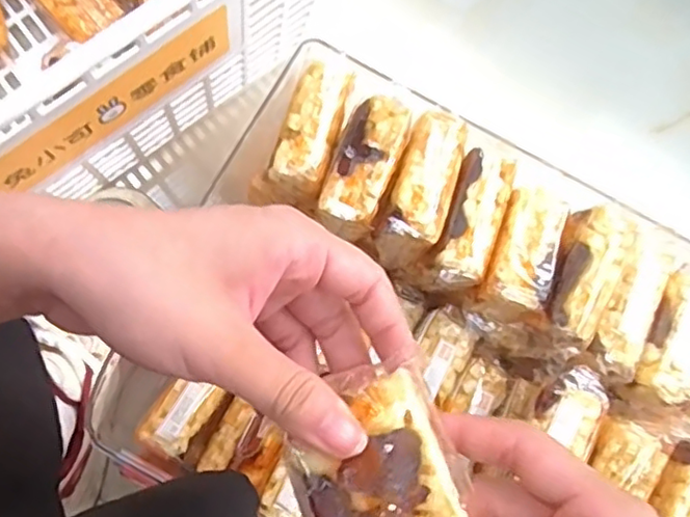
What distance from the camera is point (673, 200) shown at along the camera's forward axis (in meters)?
0.548

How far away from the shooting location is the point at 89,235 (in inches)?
7.42

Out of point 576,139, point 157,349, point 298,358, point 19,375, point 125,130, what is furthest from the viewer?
point 576,139

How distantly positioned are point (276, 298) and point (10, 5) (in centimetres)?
44.2

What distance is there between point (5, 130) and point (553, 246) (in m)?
0.304

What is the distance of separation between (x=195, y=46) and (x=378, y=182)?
5.46 inches

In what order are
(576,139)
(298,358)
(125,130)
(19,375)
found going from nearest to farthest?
1. (298,358)
2. (19,375)
3. (125,130)
4. (576,139)

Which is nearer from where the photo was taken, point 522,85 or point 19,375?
point 19,375

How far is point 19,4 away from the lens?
52.8cm

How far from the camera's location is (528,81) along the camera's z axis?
0.572 meters

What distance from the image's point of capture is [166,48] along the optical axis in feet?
1.183

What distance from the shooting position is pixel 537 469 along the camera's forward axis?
216mm

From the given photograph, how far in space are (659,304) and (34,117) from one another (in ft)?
1.192

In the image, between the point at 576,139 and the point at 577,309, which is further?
the point at 576,139

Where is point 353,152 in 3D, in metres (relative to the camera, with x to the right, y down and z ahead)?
(0.005, -0.062, 0.374)

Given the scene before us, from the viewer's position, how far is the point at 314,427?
202 mm

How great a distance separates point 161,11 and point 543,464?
261 millimetres

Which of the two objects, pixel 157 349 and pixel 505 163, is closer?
pixel 157 349

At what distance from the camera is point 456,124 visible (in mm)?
385

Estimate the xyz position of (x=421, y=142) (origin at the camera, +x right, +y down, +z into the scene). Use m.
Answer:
(0.044, -0.067, 0.377)

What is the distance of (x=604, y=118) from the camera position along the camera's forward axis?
1.861 feet

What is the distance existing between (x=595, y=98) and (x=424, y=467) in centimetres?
46.2

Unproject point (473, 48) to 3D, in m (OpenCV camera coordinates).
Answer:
(0.112, -0.184, 0.571)
